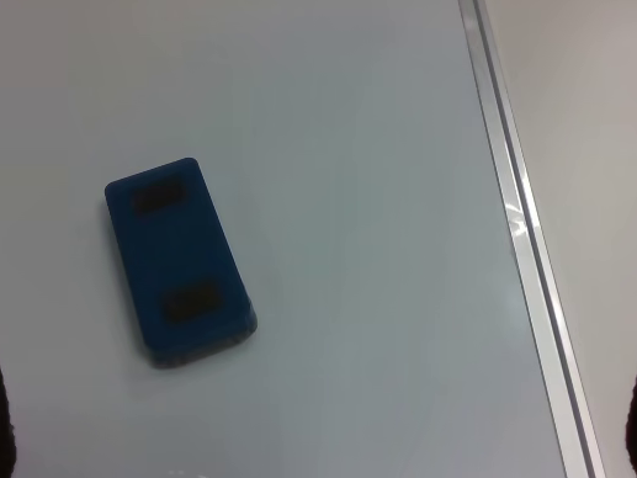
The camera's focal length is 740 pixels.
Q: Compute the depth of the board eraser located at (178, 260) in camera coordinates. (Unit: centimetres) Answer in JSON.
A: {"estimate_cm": 38.9}
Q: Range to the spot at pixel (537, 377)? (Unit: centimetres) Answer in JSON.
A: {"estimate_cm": 36.9}
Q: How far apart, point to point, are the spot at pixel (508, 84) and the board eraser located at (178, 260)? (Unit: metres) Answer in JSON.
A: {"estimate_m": 0.250}
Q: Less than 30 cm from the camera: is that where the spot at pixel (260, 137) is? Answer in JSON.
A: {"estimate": false}
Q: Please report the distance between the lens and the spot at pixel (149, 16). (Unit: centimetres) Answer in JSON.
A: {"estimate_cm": 54.4}
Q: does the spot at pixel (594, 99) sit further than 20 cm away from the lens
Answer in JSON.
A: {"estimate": true}
